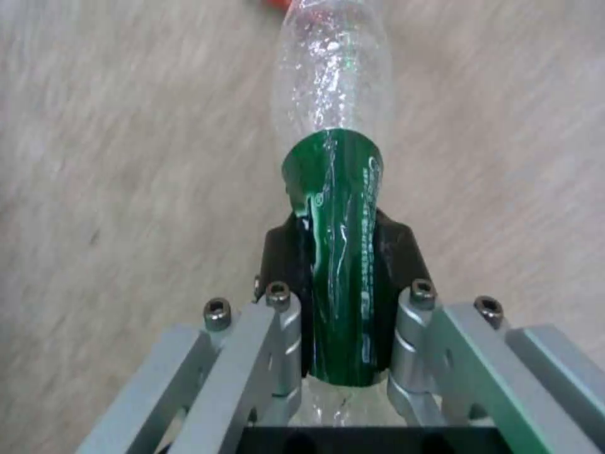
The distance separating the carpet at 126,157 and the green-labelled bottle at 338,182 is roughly 0.14 metres.
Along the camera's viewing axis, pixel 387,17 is 0.20 metres out.
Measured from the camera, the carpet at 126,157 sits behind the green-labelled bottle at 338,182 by 0.07 metres.
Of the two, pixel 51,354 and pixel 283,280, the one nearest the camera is pixel 283,280.
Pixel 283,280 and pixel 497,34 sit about 0.20 metres from each other.
